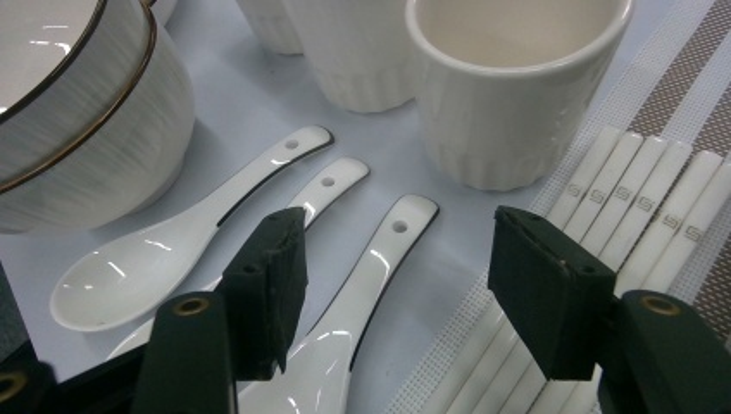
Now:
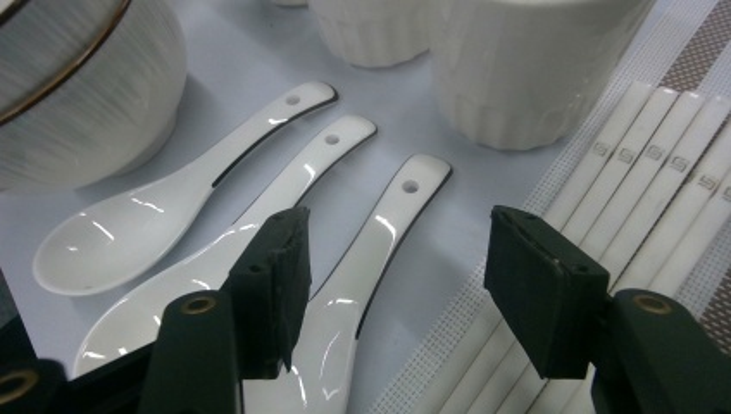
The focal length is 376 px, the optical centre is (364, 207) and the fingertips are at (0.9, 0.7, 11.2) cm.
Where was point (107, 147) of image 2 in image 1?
[121, 191]
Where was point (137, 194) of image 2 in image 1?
[146, 233]
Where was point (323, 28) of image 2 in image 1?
[319, 78]
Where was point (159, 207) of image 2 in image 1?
[167, 246]
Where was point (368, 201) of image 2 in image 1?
[362, 239]
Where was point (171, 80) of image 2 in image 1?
[180, 127]
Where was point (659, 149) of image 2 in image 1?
[627, 190]
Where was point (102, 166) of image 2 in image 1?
[115, 209]
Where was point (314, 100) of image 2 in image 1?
[312, 144]
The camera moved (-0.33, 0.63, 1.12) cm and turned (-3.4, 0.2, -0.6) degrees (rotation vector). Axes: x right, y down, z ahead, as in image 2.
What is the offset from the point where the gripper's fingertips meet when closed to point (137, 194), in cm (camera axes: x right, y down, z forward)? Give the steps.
Match in image 1: (146, 233)
Lens distortion: small, but there's too little parallax to triangulate reliably
Depth by eye ≈ 15.3 cm
Right of the camera ≈ -9.4 cm
Down from the camera ≈ -0.5 cm
Offset = (right, down, depth) - fingertips = (-9.4, -0.5, 15.3) - (0.9, 0.7, 11.2) = (-10.3, -1.2, 4.1) cm
Between the fingers? no
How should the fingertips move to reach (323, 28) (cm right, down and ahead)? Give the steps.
Match in image 1: (319, 78)
Lens distortion: small
Corrected for the turn = (319, 78) rotated by (3.4, -0.2, 0.6) degrees = (318, 52)
Disparity in y = 52 - 28 = 24 px
Pixels from centre = 52 - 207 = -155 px
Depth = (focal length * move down - pixels from centre * move ahead) / disparity = (376 * 0.63 - (-155) * 1.12) / 24 = (236.88 - (-173.6)) / 24 = 410.48 / 24 = 17.1 cm
Right of the camera = (x - centre x) * depth / focal length = (323 - 364) * 17.1 / 376 = -1.9 cm
Down from the camera = (y - centre y) * depth / focal length = (28 - 207) * 17.1 / 376 = -8.1 cm
Offset = (right, down, depth) - fingertips = (-1.9, -8.1, 17.1) - (0.9, 0.7, 11.2) = (-2.8, -8.8, 5.9) cm
Between the fingers? no
